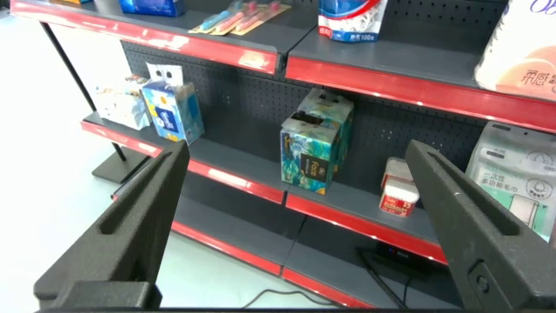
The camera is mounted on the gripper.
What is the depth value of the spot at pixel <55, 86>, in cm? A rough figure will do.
222 cm or so.
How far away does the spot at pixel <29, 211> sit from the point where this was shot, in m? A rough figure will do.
Depth: 1.39 m.
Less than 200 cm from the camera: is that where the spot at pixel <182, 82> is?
yes
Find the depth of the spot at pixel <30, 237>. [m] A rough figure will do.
I'd say 1.28 m.
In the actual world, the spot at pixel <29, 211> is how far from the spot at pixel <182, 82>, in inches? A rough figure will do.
The distance is about 47 in.
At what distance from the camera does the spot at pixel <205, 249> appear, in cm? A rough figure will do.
119 cm.
